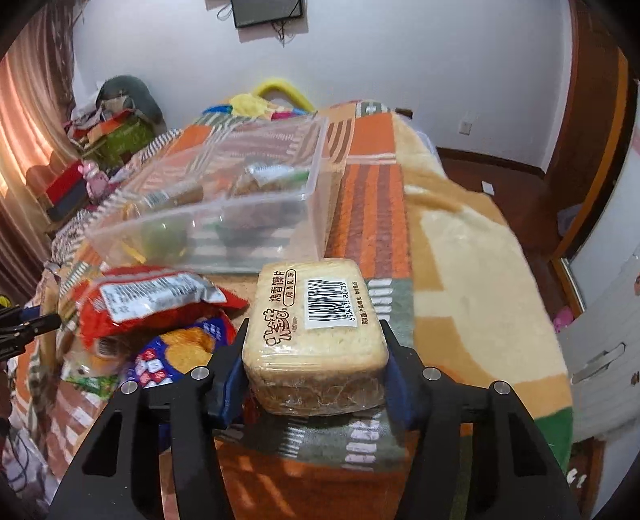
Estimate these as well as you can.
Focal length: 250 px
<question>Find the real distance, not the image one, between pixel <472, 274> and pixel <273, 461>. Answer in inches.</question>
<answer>Approx. 7.0 inches</answer>
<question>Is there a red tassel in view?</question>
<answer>No</answer>
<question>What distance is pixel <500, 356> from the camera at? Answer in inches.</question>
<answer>Approx. 4.6 inches</answer>
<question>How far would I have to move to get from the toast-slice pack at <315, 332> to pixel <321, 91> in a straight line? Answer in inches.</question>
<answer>Approx. 62.7 inches</answer>
